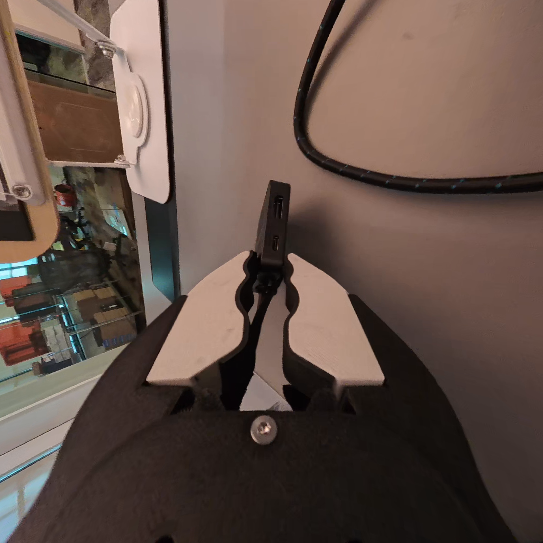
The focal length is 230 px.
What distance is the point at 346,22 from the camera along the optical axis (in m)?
0.12

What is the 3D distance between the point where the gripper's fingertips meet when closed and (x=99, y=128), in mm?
2683

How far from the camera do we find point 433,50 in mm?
102

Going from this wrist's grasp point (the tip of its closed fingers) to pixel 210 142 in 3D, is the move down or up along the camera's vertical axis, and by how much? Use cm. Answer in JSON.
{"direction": "up", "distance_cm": 11.9}

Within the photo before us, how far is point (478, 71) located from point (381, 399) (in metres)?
0.13

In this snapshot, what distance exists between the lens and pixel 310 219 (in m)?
0.17

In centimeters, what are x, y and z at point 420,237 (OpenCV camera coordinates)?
(7.9, -1.8, 12.1)

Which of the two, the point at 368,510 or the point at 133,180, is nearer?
the point at 368,510

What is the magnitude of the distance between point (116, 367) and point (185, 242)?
0.26m

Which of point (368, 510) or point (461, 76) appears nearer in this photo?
point (368, 510)

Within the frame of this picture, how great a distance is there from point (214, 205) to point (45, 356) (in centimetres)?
376.8

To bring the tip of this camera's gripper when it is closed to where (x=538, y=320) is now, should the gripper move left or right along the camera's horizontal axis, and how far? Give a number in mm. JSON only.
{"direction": "right", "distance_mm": 115}

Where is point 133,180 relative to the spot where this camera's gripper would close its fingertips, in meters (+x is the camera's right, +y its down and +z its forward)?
(-0.232, -0.144, 0.240)

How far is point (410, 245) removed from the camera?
0.12 meters

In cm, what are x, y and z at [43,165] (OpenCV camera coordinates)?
(-21.6, -10.0, 21.6)

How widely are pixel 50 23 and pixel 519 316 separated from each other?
4222 mm

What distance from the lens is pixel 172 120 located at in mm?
265

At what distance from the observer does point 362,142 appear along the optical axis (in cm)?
13.1

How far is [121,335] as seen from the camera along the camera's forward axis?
322.8 cm

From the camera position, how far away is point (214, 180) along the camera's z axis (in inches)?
9.22

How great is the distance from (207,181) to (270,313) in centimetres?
15.4

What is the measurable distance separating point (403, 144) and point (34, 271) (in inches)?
273.38

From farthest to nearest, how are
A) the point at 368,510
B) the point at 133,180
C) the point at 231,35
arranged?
the point at 133,180
the point at 231,35
the point at 368,510

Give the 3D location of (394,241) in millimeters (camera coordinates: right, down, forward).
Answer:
(70, -17, 130)

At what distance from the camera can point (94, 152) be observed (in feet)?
6.64

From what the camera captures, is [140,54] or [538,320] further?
[140,54]

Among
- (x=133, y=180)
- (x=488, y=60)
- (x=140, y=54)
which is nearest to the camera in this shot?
(x=488, y=60)
